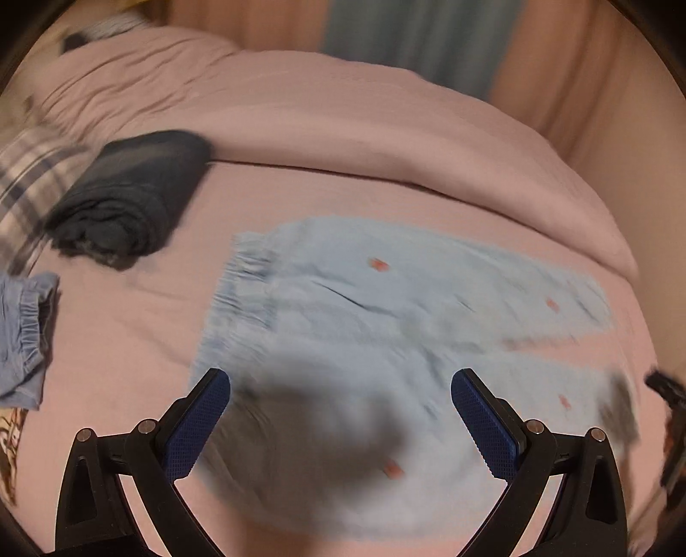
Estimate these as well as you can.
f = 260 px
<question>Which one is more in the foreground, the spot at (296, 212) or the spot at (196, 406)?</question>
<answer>the spot at (196, 406)</answer>
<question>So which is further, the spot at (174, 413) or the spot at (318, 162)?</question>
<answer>the spot at (318, 162)</answer>
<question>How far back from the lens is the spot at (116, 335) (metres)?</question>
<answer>0.173 m</answer>
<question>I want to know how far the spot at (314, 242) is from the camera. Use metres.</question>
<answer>0.286 m</answer>
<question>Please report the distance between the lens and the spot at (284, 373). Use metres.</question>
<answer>0.195 m</answer>
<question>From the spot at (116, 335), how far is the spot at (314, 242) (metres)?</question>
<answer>0.226 m</answer>
